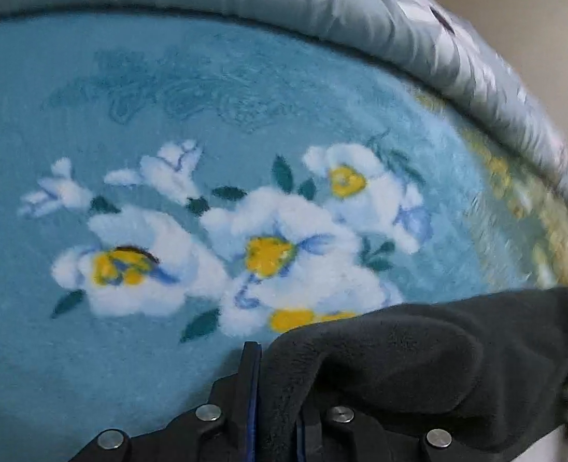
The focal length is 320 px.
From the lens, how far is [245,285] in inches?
4.75

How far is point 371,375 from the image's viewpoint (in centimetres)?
9.8

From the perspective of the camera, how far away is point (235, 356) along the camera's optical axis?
0.350ft

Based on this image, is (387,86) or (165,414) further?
(387,86)

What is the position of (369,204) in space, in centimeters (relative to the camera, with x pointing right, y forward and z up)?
(4.7, 17.1, 1.5)

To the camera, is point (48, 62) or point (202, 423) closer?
point (202, 423)

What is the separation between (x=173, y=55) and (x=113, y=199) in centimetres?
10.4

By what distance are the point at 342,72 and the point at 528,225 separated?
0.27 m

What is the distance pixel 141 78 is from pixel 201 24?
0.255ft

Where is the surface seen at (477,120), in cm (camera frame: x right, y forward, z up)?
(25.5, 34.9, 15.3)

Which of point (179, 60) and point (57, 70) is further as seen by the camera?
point (179, 60)

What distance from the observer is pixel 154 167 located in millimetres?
126

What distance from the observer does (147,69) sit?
0.486 ft

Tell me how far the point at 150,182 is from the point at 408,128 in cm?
19.6

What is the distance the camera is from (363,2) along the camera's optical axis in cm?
22.0

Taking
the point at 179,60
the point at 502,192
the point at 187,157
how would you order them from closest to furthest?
the point at 187,157, the point at 179,60, the point at 502,192

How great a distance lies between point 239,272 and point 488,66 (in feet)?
1.29

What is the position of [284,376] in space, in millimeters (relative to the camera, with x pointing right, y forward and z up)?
(1, 87, -42)

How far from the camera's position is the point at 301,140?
0.17 meters

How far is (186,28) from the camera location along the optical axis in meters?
0.18

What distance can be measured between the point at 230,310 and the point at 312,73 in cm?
17.4

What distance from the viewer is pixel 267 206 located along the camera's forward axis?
142 millimetres

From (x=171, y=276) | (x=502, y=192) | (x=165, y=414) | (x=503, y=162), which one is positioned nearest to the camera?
(x=165, y=414)
